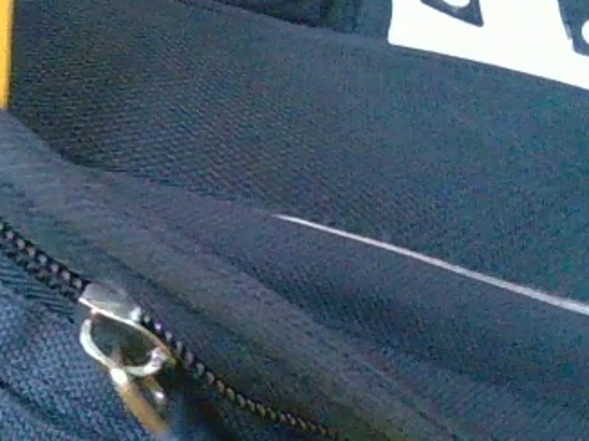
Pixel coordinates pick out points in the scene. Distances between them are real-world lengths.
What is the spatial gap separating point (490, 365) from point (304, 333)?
0.054 metres

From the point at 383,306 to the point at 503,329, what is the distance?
0.023 m

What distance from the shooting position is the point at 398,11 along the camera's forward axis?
23.9 centimetres

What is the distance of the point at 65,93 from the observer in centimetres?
13.1

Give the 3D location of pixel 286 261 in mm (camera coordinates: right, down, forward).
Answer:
(-2, 7, 118)

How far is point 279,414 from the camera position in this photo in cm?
9.4

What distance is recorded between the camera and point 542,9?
0.865 ft

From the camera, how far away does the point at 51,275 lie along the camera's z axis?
0.090 meters

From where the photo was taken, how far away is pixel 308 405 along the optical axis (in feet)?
0.299

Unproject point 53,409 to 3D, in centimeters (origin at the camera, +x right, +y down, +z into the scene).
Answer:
(-3.1, 2.5, 9.0)

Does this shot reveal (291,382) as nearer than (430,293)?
Yes

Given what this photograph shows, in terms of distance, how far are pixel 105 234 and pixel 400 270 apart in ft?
0.197

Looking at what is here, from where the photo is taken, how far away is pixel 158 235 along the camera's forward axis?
0.083 m

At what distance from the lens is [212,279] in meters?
0.084

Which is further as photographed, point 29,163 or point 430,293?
point 430,293

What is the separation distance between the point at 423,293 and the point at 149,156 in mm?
55

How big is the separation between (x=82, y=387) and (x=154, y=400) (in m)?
0.010

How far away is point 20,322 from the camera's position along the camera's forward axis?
0.091 meters

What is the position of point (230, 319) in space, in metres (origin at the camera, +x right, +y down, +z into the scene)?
(-0.008, 0.012, 0.085)
